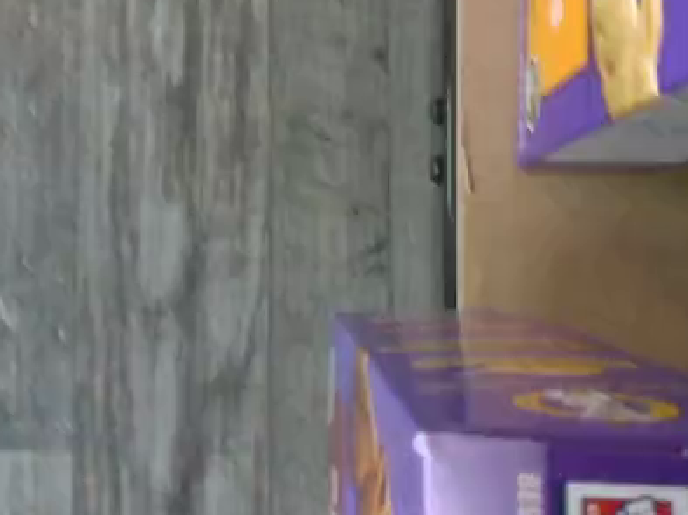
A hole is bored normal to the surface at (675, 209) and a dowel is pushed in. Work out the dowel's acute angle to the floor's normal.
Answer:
0°
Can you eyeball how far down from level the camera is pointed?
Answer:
87°
